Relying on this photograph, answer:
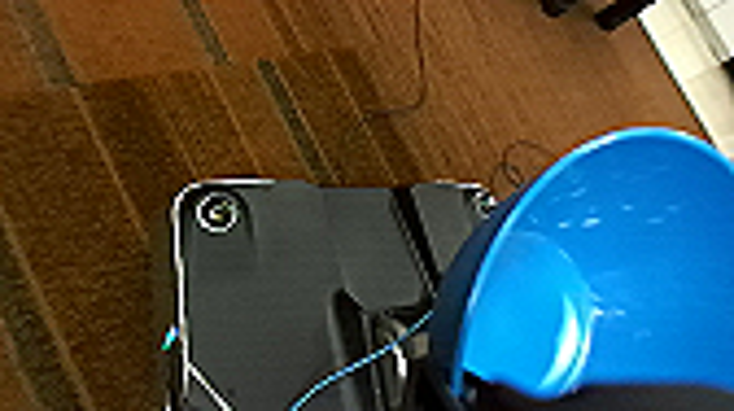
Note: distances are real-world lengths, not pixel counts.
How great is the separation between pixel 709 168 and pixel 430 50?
4.484 feet

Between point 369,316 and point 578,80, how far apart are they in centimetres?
195.4

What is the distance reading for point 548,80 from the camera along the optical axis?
1.816 meters

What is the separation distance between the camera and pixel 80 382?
0.630m

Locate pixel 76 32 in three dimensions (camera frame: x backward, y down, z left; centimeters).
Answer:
(-79.8, -34.8, 58.4)

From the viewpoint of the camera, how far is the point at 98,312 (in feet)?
2.195

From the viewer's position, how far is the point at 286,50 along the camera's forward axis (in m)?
1.065

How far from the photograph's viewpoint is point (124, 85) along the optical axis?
2.677ft

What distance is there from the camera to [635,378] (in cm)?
17.9

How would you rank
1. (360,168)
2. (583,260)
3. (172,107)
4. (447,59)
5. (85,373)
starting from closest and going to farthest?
(583,260) < (85,373) < (172,107) < (360,168) < (447,59)

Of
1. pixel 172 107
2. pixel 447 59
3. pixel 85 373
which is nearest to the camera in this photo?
pixel 85 373

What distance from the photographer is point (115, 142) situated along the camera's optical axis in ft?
2.531

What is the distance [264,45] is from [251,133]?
0.264 metres

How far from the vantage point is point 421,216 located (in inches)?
29.67

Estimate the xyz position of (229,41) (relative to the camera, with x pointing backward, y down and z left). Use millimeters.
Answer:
(-980, -405, 339)

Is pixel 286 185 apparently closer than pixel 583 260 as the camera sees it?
No

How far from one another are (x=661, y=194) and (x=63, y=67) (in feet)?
3.165

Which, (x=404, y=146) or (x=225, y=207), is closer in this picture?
(x=225, y=207)

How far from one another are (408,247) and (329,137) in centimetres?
44.2

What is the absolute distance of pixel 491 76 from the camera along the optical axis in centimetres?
157.2

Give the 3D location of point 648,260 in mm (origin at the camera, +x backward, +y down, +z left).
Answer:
(-182, 25, -129)

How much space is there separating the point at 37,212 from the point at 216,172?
30.9cm

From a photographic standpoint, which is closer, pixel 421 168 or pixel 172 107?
pixel 172 107
